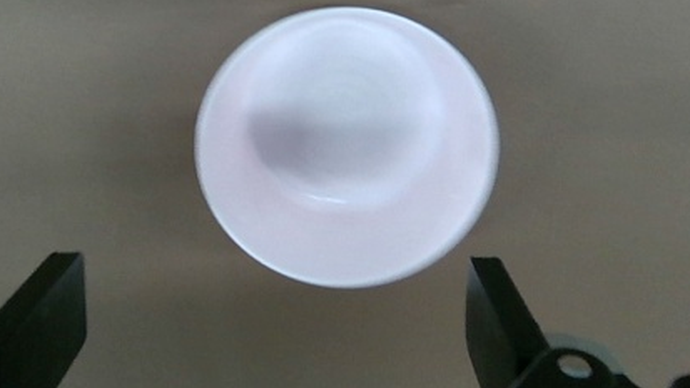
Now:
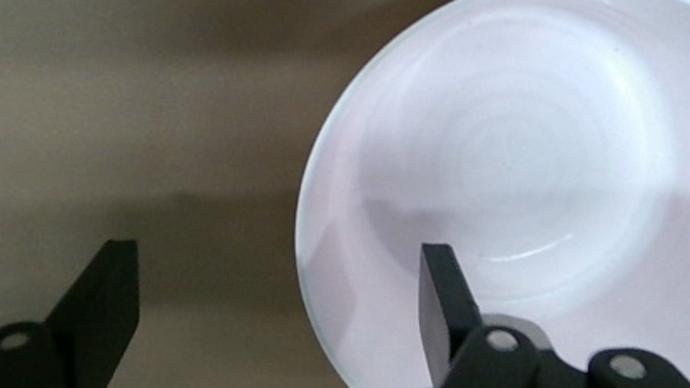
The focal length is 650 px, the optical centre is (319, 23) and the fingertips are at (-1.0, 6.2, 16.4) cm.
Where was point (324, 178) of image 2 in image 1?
[216, 112]
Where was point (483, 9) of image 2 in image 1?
[323, 18]
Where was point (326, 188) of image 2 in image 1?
[218, 118]
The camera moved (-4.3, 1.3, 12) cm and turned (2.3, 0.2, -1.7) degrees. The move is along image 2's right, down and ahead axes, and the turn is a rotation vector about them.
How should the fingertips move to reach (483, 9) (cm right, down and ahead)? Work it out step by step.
Match in image 1: (323, 18)
Lens distortion: small
With the camera's turn undone = (323, 18) rotated by (-2.3, -0.2, 1.7) degrees = (320, 44)
Shift in x = 320 - 483 = -163 px
Pixels from centre = 320 - 319 = 1 px
Depth = (focal length · move right - pixels from centre · move ahead) / shift = (650 · (-4.3) - 1 · 12) / (-163) = (-2795 - 12) / (-163) = -2807 / (-163) = 17.2 cm
Right of the camera = (x - centre x) · depth / focal length = (483 - 319) · 17.2 / 650 = 4.3 cm
Down from the camera = (y - centre y) · depth / focal length = (9 - 23) · 17.2 / 650 = -0.4 cm
Offset = (right, down, depth) - fingertips = (4.3, -0.4, 17.2) - (-1.0, 6.2, 16.4) = (5.3, -6.6, 0.8) cm
Between the fingers? no
